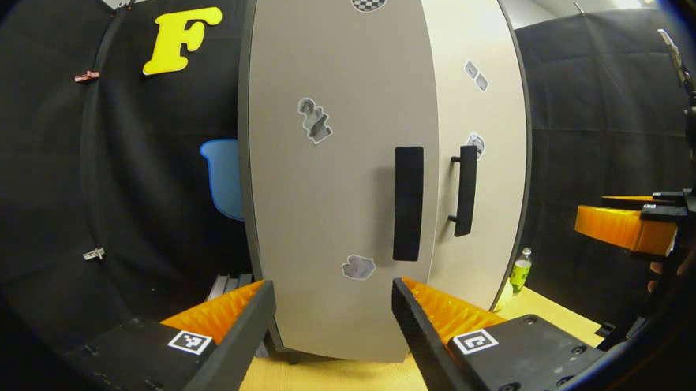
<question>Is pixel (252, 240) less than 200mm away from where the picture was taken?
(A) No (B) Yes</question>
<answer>A</answer>
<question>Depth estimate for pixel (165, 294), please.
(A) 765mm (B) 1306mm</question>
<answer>A</answer>
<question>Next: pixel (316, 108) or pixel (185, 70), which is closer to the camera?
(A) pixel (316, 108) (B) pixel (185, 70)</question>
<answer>A</answer>
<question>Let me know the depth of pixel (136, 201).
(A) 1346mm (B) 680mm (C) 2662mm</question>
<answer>B</answer>
